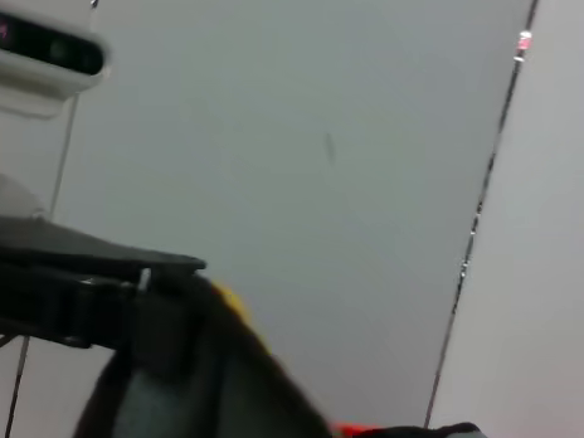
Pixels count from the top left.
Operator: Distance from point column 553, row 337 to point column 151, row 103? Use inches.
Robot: 15.6 in or so.
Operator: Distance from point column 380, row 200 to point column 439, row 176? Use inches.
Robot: 2.5 in or so.
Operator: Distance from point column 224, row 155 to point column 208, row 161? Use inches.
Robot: 0.6 in or so.
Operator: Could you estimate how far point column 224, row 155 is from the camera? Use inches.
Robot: Approximately 27.1 in.
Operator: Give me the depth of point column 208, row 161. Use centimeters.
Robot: Maybe 68.5 cm.
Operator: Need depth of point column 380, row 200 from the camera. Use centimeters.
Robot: Its depth is about 73.7 cm.
